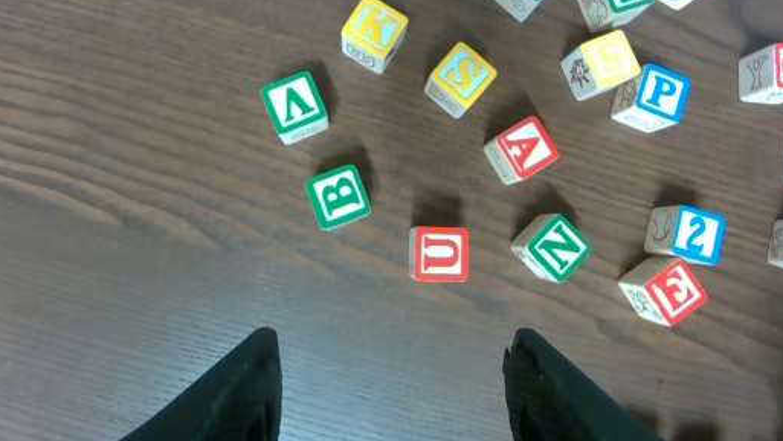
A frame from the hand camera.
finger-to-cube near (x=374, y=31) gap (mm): 231
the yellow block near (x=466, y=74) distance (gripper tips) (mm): 225
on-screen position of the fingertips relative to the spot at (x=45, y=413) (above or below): above
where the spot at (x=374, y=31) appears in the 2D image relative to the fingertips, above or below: above
